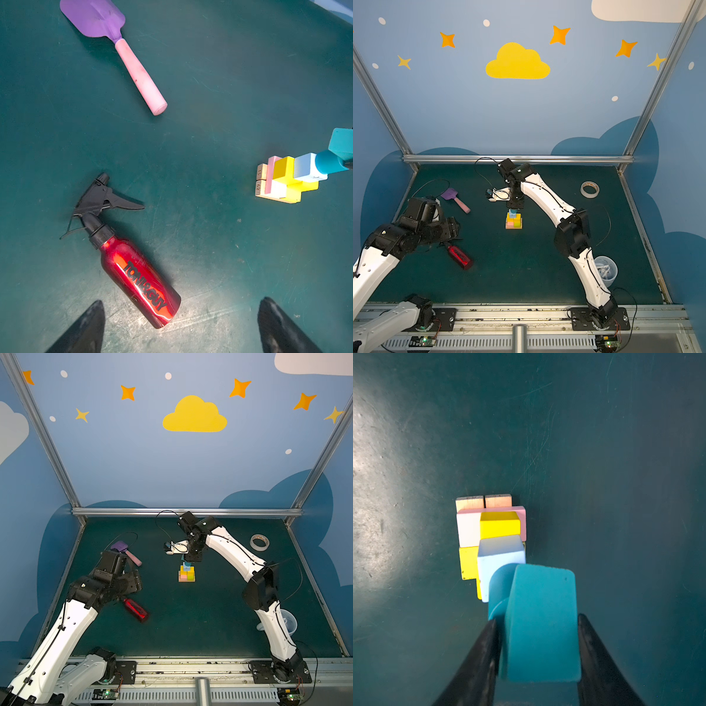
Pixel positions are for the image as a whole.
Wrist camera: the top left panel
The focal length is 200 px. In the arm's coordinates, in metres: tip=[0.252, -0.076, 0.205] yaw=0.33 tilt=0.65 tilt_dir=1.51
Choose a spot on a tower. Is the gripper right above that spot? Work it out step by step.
Tower: pixel (285, 180)
Going straight down, the gripper lands at: (143, 256)
Error right in the picture ~ 0.212 m
Error up in the picture ~ 0.098 m
Picture right, in the arm's axes = (cos(yaw), sin(yaw)) = (cos(0.33), sin(0.33)) = (0.946, 0.324)
Picture up, in the arm's axes = (-sin(yaw), cos(yaw)) = (-0.324, 0.946)
Move = error right * picture right + error up * picture up = 0.212 * (0.946, 0.324) + 0.098 * (-0.324, 0.946) = (0.169, 0.161) m
Target = tip + move = (0.252, -0.076) + (0.169, 0.161) = (0.421, 0.085) m
Length of the move = sqrt(0.169**2 + 0.161**2) = 0.233 m
Lined up (within 0.02 m)? 0.233 >= 0.02, so no
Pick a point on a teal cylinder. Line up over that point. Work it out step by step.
Teal cylinder: pixel (329, 163)
Going straight down, the gripper lands at: (143, 256)
Error right in the picture ~ 0.218 m
Error up in the picture ~ 0.106 m
Picture right, in the arm's axes = (cos(yaw), sin(yaw)) = (cos(0.33), sin(0.33)) = (0.946, 0.324)
Picture up, in the arm's axes = (-sin(yaw), cos(yaw)) = (-0.324, 0.946)
Move = error right * picture right + error up * picture up = 0.218 * (0.946, 0.324) + 0.106 * (-0.324, 0.946) = (0.172, 0.171) m
Target = tip + move = (0.252, -0.076) + (0.172, 0.171) = (0.424, 0.095) m
Length of the move = sqrt(0.172**2 + 0.171**2) = 0.243 m
Already lined up (within 0.02 m)? 0.243 >= 0.02, so no
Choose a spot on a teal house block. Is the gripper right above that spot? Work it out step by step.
Teal house block: pixel (350, 142)
Going straight down, the gripper lands at: (143, 256)
Error right in the picture ~ 0.207 m
Error up in the picture ~ 0.118 m
Picture right, in the arm's axes = (cos(yaw), sin(yaw)) = (cos(0.33), sin(0.33)) = (0.946, 0.324)
Picture up, in the arm's axes = (-sin(yaw), cos(yaw)) = (-0.324, 0.946)
Move = error right * picture right + error up * picture up = 0.207 * (0.946, 0.324) + 0.118 * (-0.324, 0.946) = (0.158, 0.179) m
Target = tip + move = (0.252, -0.076) + (0.158, 0.179) = (0.410, 0.103) m
Length of the move = sqrt(0.158**2 + 0.179**2) = 0.239 m
Lined up (within 0.02 m)? 0.239 >= 0.02, so no
